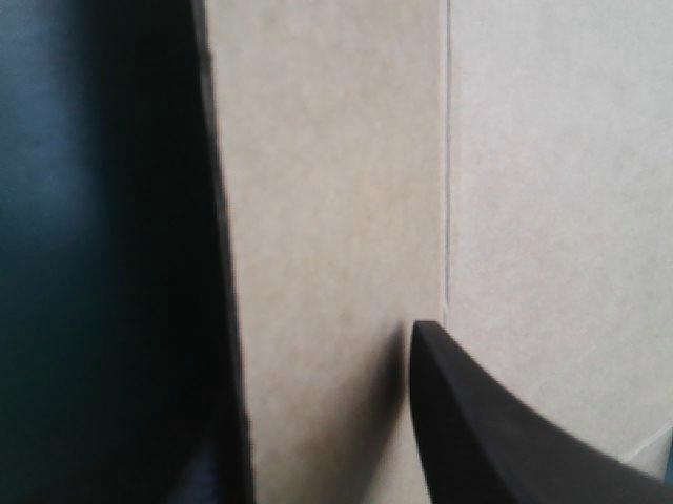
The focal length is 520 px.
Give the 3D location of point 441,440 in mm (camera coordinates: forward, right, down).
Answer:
(93, 19, 38)

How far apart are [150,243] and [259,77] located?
5.4 centimetres

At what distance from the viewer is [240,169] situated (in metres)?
0.069

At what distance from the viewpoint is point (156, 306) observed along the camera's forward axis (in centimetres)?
11.4

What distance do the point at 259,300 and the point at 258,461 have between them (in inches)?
0.97

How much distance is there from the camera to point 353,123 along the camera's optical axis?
94mm

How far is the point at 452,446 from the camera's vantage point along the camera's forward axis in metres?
0.085

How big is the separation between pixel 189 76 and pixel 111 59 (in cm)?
1.4

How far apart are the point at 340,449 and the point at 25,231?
0.234 feet

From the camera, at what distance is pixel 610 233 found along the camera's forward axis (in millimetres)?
211

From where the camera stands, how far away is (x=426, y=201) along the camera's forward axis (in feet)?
0.429

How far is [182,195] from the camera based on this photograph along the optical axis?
10.9 cm

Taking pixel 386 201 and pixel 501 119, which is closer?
pixel 386 201

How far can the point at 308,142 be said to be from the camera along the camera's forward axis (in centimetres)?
8.2

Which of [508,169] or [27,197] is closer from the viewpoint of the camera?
[27,197]

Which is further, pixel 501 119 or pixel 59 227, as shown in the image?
pixel 501 119

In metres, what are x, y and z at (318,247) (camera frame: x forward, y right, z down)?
(0.087, -0.002, 0.004)

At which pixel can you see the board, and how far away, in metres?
(338, 158), 0.091 metres
